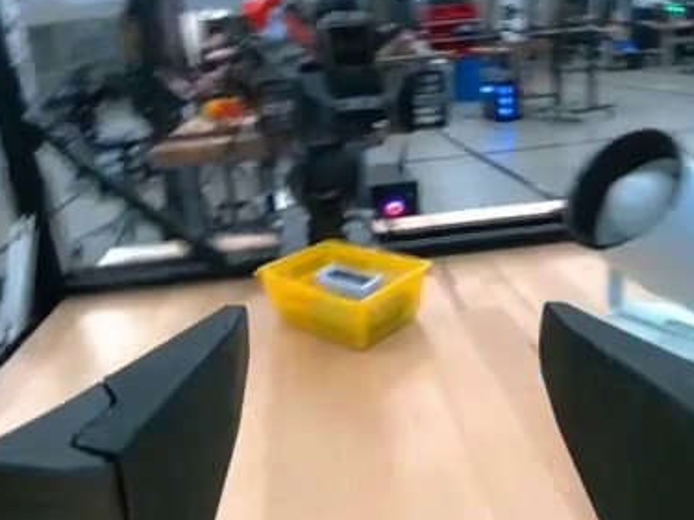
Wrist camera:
Q: How far is the surface at (x=626, y=239) located from the yellow basket at pixel (x=345, y=311)?
A) 20.1 inches B) 9.9 inches C) 6.9 inches D) 14.1 inches
A: B
Q: Estimate the real-world distance between the surface at (x=167, y=485) and the surface at (x=654, y=304).
A) 23.0 inches B) 78.0 inches C) 42.3 inches D) 143.8 inches
A: A
Q: how far between the surface at (x=258, y=432) and the surface at (x=582, y=372)
A) 16.3 inches B) 30.9 inches
A: A
Q: Estimate the real-world distance between the surface at (x=515, y=459) and the surface at (x=680, y=148).
A) 11.1 inches B) 18.0 inches
A: A
Q: Depth-wise, the surface at (x=654, y=304) or the surface at (x=167, y=485): which comes first?
A) the surface at (x=167, y=485) B) the surface at (x=654, y=304)
A: A
